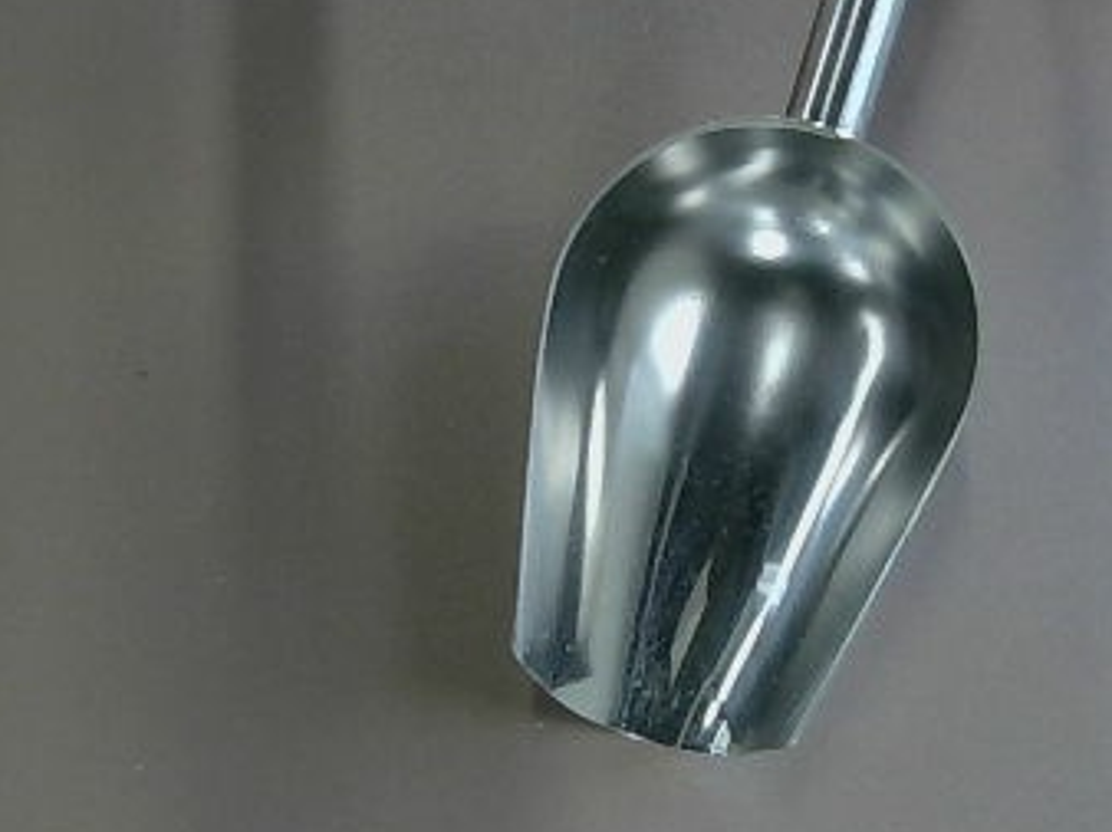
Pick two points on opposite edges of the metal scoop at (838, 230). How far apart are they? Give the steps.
True size ≈ 8.0 cm
Opposite edges: (611, 185), (962, 255)
Size in the image = √((962 - 611)² + (255 - 185)²) = 358 px
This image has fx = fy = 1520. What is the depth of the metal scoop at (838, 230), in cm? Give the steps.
Depth = focal length × true size / size in the image = 1520 × 8.0 / 358 = 34.0 cm
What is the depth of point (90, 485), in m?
0.379
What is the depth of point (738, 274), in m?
0.352
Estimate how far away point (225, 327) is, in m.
0.381
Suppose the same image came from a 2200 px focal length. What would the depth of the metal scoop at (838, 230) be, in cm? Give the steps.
Depth = focal length × true size / size in the image = 2200 × 8.0 / 358 = 49.2 cm
